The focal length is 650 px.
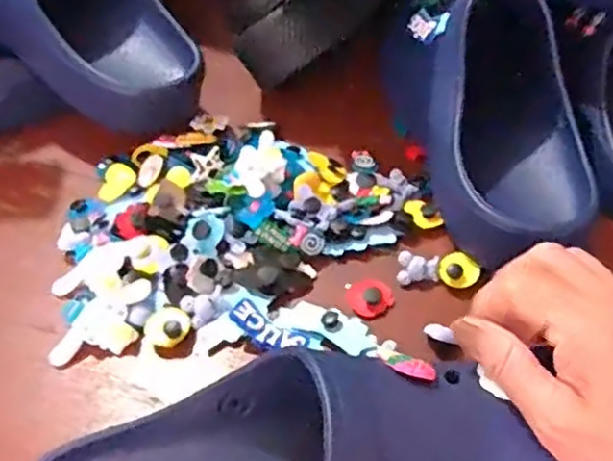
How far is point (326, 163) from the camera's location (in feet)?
1.503

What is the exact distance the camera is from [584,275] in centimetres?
26.3

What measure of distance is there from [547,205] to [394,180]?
0.108 m

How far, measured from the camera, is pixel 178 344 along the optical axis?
15.00 inches

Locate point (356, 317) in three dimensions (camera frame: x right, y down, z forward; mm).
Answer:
(29, 49, 373)

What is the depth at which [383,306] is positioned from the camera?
38.1 centimetres

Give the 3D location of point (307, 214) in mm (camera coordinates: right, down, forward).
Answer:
(2, -10, 416)

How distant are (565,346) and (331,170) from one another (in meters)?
0.246

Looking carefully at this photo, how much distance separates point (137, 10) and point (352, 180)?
21.3 cm

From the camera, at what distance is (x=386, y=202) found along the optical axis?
1.398ft

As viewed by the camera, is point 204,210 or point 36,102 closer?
point 204,210

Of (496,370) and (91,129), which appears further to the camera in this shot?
(91,129)

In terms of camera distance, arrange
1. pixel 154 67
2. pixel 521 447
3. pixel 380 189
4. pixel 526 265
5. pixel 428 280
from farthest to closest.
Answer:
pixel 154 67
pixel 380 189
pixel 428 280
pixel 526 265
pixel 521 447

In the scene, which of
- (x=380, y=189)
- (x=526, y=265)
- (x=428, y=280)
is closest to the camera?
(x=526, y=265)

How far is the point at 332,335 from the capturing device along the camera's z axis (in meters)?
0.370

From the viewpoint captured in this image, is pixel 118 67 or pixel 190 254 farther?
pixel 118 67

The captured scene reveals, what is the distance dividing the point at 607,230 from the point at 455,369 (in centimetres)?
18.3

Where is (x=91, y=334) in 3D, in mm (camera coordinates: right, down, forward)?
(-117, 58, 382)

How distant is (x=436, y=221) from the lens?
0.417m

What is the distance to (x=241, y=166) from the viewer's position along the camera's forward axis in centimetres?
41.8

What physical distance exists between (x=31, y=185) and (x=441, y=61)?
0.301m

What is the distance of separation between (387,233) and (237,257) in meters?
0.095

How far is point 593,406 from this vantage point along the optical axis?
231 mm
